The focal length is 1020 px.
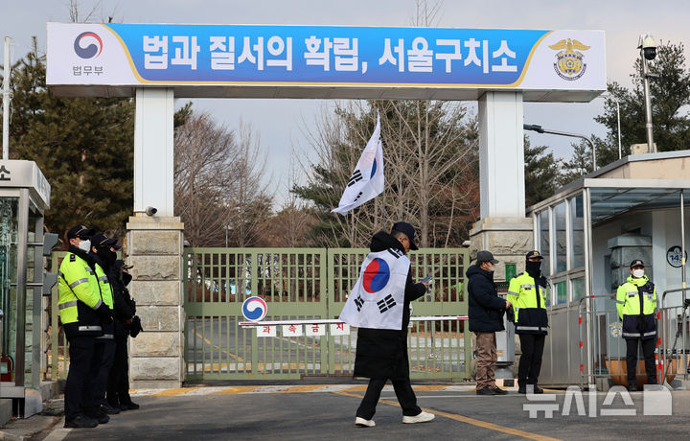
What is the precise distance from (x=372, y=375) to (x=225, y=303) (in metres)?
7.46

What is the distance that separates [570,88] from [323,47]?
159 inches

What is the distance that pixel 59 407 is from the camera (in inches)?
489

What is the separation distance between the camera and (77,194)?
94.1 ft

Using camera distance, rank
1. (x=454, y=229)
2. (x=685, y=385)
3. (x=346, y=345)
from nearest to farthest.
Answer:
(x=685, y=385) → (x=346, y=345) → (x=454, y=229)

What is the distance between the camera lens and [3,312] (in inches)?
428

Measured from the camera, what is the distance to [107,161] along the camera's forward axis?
3023 centimetres

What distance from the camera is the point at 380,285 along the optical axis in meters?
9.52

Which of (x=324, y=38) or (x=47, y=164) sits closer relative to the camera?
(x=324, y=38)

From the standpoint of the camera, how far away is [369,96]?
1670 cm

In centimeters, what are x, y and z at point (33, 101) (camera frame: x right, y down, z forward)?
(-937, -358, 3058)

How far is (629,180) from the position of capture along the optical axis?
15547mm

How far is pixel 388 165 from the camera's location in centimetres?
3042

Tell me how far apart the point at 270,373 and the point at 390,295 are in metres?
7.89

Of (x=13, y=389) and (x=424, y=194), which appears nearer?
(x=13, y=389)

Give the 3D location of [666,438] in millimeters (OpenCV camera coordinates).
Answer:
(2573, 1745, 8148)

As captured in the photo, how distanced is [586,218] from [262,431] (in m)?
7.58

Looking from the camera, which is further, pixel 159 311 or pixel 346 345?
pixel 346 345

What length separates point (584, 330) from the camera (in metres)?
15.0

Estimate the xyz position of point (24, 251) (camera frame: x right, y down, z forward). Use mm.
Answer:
(-3481, 338, 11055)

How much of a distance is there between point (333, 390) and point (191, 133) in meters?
37.3

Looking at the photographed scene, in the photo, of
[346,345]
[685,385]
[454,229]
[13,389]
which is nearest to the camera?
[13,389]

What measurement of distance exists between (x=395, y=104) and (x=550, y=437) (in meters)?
22.5
